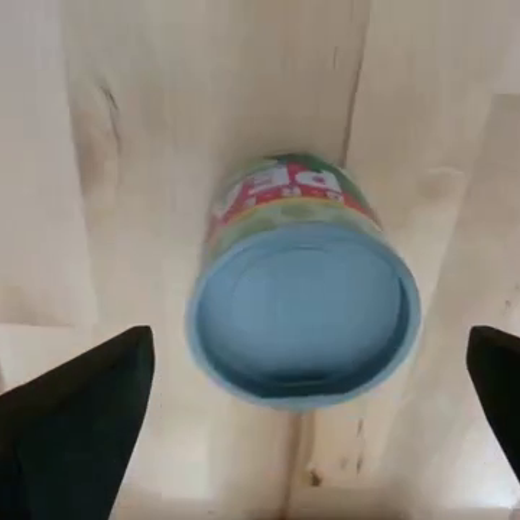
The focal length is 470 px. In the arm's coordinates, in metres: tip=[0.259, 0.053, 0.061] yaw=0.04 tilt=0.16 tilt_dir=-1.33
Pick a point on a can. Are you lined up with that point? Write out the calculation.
Can: pixel (304, 312)
Going straight down, the gripper lands at: (310, 294)
Error right in the image ≈ -0.001 m
Error up in the image ≈ -0.007 m
Image right, in the arm's axes = (cos(yaw), sin(yaw)) = (cos(0.04), sin(0.04)) = (0.999, 0.040)
Image up, in the arm's axes = (-sin(yaw), cos(yaw)) = (-0.040, 0.999)
Move = error right × image right + error up × image up = -0.001 × (0.999, 0.040) + (-0.007) × (-0.040, 0.999) = (-0.001, -0.007) m
Goal = tip + move = (0.259, 0.053) + (-0.001, -0.007) = (0.258, 0.046) m
Length of the move = √((-0.001)² + (-0.007)²) = 0.007 m
Lined up (within 0.02 m)? 0.007 < 0.02, so yes
